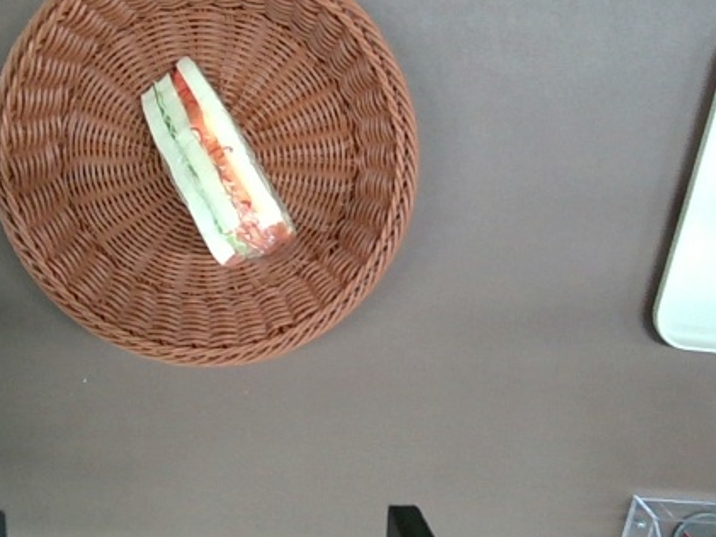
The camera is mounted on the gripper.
**Question:** Depth of the round reddish-brown wicker basket at pixel [63, 94] from the viewer, in inches?
**Answer:** 17.7 inches.

**Question:** How far away from the viewer does the surface at [473, 184] sit, in inches?
**Answer:** 20.9 inches.

**Question:** Estimate how far from the lens the surface at [575, 437] is. Answer in inches.
**Answer:** 24.0 inches.

**Question:** Pick the farther one: the surface at [237, 242] or the surface at [701, 281].
**Answer:** The surface at [701, 281].

**Question:** Which is nearer in depth, the surface at [289, 77] or the surface at [204, 457]?
**Answer:** The surface at [289, 77].

**Question:** Can you tell if the surface at [691, 500] is more than 10 inches away from the camera?
**Answer:** Yes.

